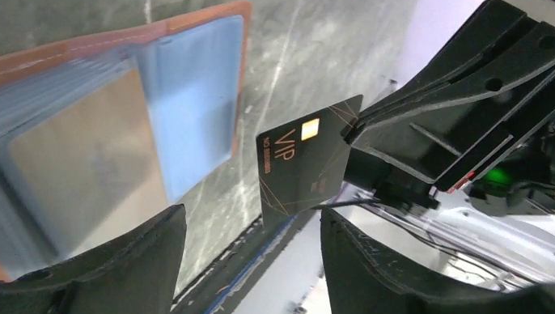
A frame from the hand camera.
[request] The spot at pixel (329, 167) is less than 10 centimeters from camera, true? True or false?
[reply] False
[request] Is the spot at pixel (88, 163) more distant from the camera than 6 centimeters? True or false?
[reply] True
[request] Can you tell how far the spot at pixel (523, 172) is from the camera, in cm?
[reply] 29.2 centimeters
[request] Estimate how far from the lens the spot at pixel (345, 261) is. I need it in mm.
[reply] 101 millimeters
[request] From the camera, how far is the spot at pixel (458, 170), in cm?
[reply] 21.4 centimeters
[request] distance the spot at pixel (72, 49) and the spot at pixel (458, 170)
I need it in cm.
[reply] 20.9 centimeters
